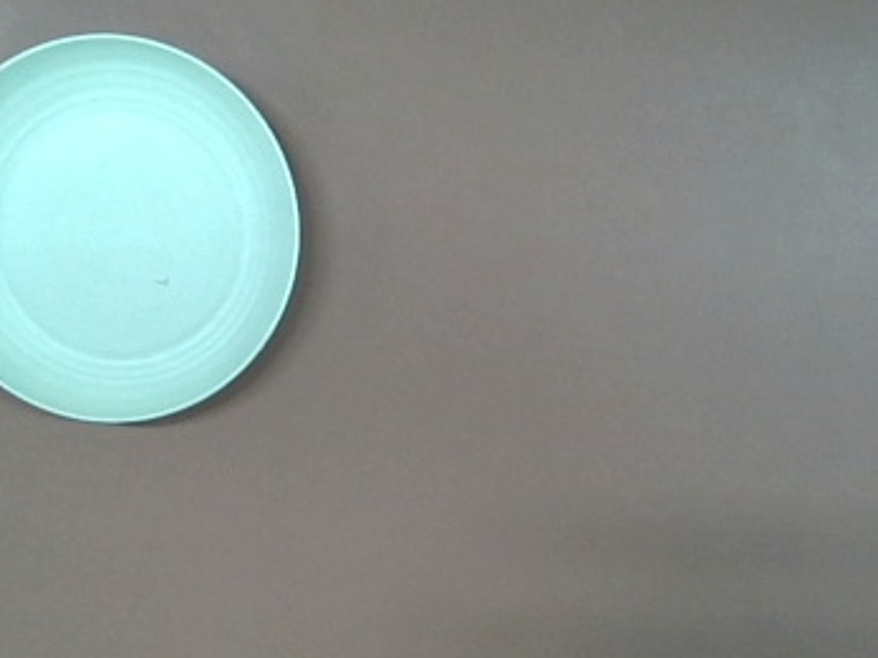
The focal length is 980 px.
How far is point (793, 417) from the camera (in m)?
0.60
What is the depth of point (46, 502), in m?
0.62
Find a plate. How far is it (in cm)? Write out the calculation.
Location: (104, 202)
Edge pixels: (108, 36), (108, 422)
Apparent size = 422 − 36 = 386 px
Real size ≈ 22.8 cm
Distance = focal length × real size ÷ apparent size = 980 × 22.8 ÷ 386 = 57.9 cm
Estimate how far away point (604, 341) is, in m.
0.60
